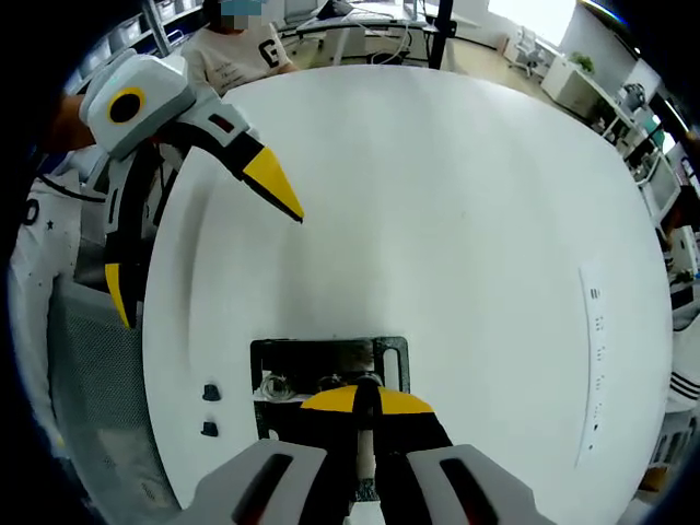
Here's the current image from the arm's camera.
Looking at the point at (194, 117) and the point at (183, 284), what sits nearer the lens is the point at (194, 117).
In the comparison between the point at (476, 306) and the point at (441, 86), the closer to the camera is the point at (476, 306).
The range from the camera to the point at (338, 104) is 283 millimeters.
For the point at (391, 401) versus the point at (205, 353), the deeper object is the point at (205, 353).
